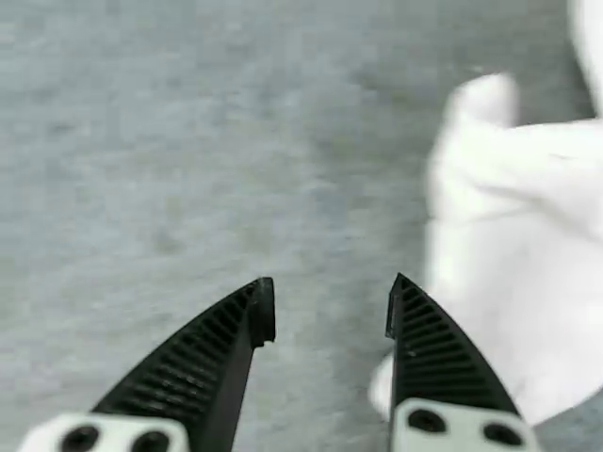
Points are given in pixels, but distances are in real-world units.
distance point (41, 395) to point (446, 63): 0.22 m
distance point (455, 330) to point (418, 216): 0.08 m
distance point (191, 66) to point (544, 46): 0.13 m
farther from camera (point (191, 66) vs point (41, 395)): Point (41, 395)
depth reading for point (446, 63): 0.16 m
which farther point (418, 216) or point (455, 330): Point (418, 216)
range to point (186, 101): 0.16 m
